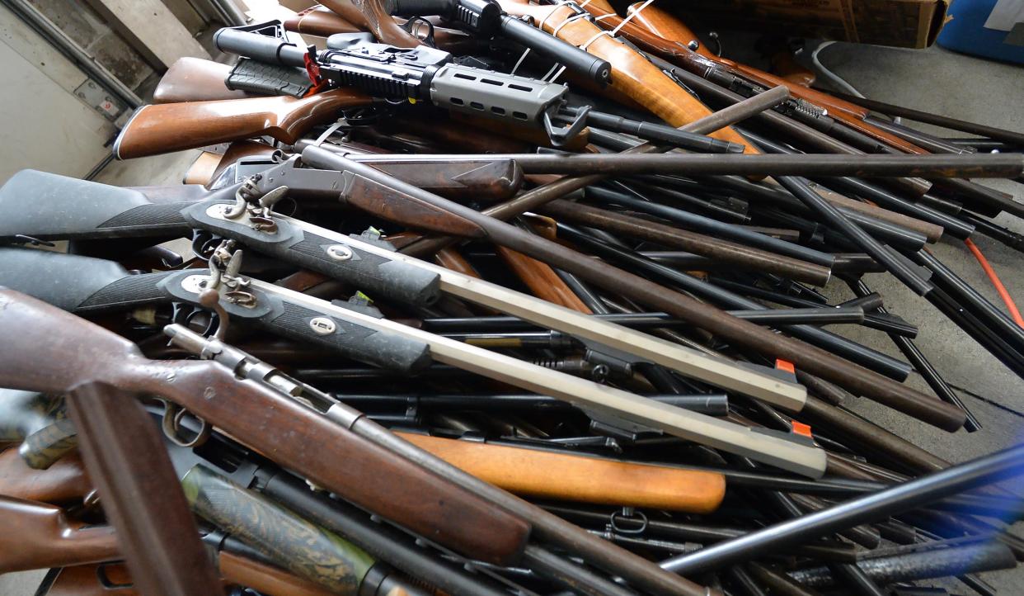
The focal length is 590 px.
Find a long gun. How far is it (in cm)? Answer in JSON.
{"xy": [406, 76], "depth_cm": 87.1}
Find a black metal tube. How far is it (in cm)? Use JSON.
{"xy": [519, 402], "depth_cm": 66.3}
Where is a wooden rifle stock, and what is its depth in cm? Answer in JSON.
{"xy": [228, 122], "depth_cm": 95.9}
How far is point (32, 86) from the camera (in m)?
1.272
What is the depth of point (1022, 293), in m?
0.935
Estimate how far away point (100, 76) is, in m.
1.375
